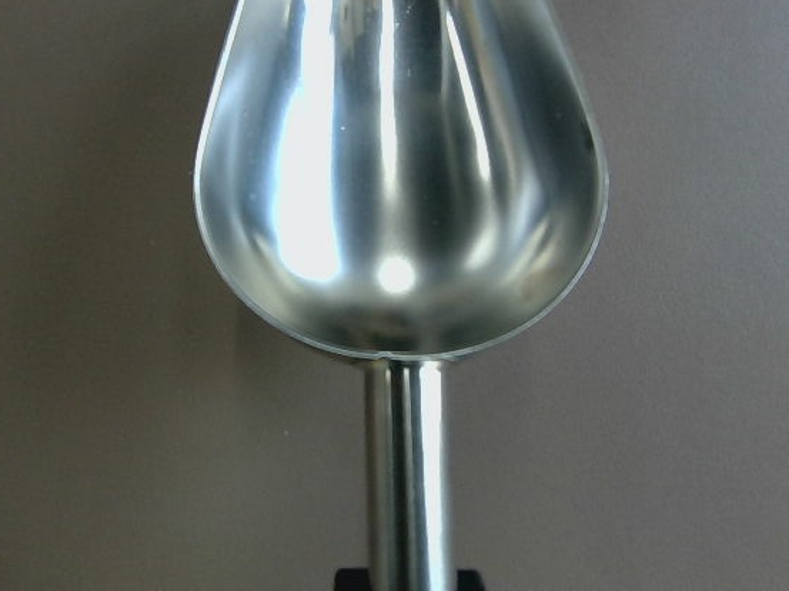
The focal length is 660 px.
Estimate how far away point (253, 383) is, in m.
0.220
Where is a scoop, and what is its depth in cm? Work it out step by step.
Position in the image: (401, 169)
Opposite edges: (207, 248), (592, 248)
Size in pixels = 592 - 207 = 385 px
Real size: about 8.9 cm
Depth = focal length * real size / size in pixels = 660 * 8.9 / 385 = 15.3 cm
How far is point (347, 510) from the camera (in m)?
0.217
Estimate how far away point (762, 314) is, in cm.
21.7
